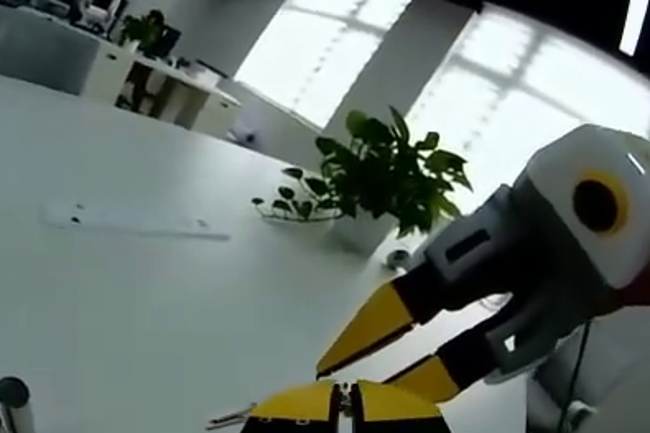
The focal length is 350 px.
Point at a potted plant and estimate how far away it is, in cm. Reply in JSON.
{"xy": [379, 181], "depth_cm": 79.8}
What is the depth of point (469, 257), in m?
0.158
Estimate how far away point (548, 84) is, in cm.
216.8
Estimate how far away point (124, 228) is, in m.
0.381
